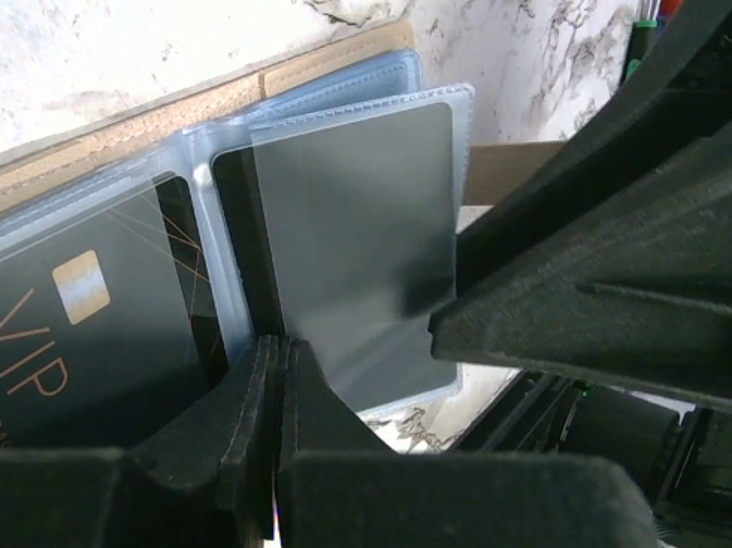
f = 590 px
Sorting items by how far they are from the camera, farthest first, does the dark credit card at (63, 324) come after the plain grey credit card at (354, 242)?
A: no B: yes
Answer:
B: yes
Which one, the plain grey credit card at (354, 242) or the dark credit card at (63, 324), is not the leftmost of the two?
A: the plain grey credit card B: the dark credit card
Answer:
A: the plain grey credit card
